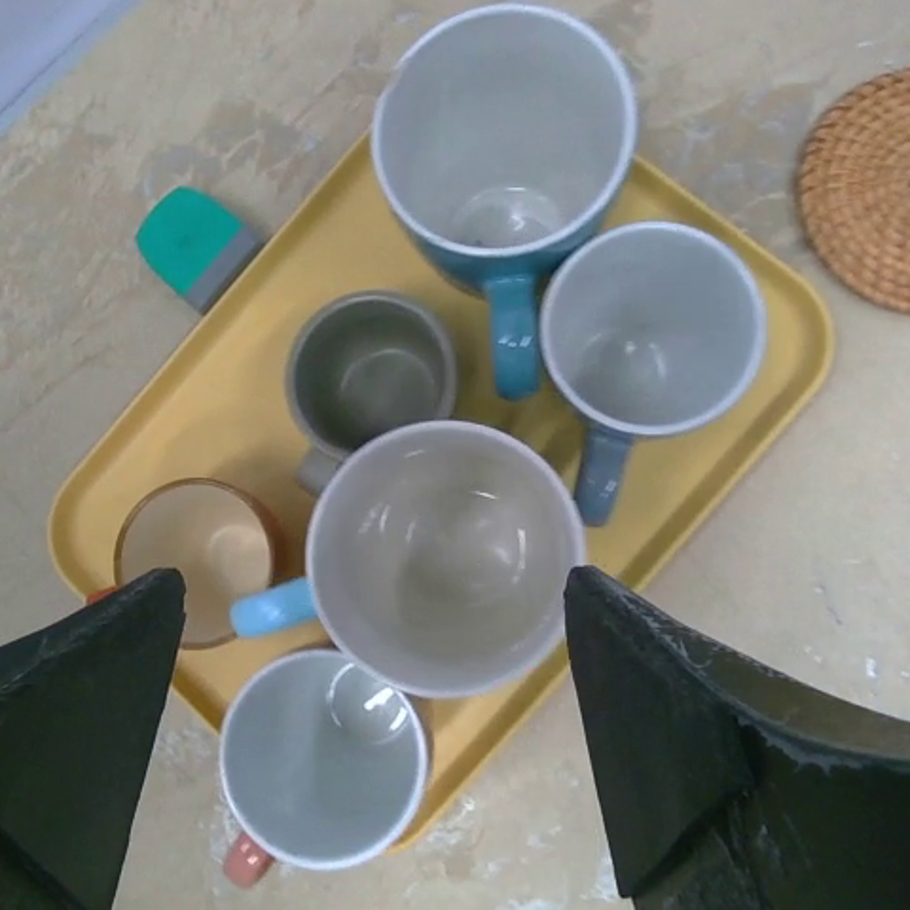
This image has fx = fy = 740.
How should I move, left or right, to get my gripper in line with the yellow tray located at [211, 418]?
left
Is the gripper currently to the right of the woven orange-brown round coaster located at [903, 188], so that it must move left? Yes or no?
no
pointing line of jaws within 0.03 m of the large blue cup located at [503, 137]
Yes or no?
no
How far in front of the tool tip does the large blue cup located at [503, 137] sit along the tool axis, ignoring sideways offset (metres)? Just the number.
0.207
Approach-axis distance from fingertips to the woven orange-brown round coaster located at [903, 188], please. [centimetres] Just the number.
20.8
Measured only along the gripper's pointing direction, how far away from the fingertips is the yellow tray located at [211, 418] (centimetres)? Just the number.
16.4
